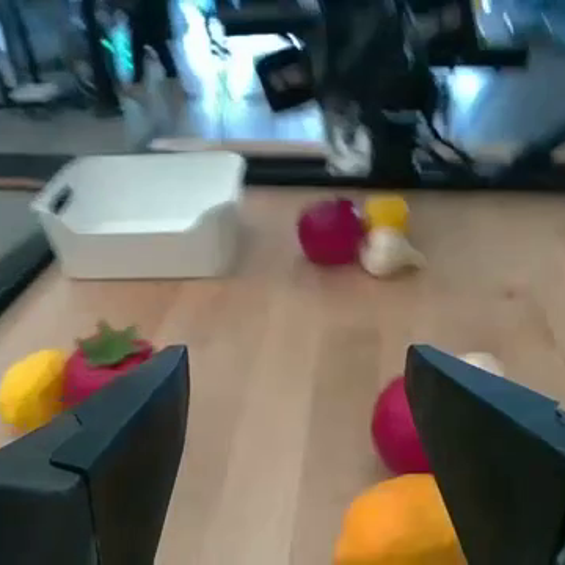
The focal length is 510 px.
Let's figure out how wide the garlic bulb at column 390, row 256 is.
4.9 cm
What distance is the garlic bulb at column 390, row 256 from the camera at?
48.2 cm
